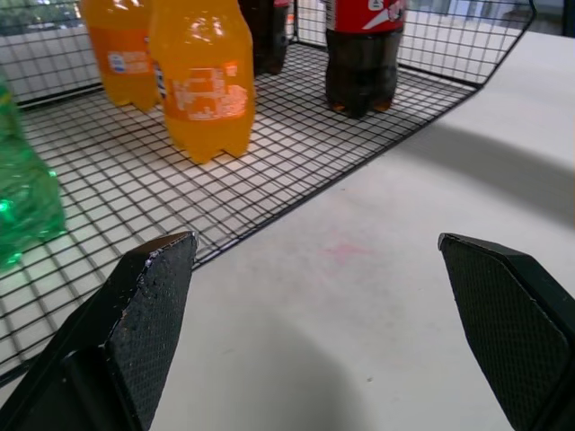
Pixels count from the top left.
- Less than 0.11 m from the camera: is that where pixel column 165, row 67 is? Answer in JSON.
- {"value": false}
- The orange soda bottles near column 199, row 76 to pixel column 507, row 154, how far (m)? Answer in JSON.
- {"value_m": 0.218}
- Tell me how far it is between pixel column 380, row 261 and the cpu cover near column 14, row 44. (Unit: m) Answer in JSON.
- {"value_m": null}
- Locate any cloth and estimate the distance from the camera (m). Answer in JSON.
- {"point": null, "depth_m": null}
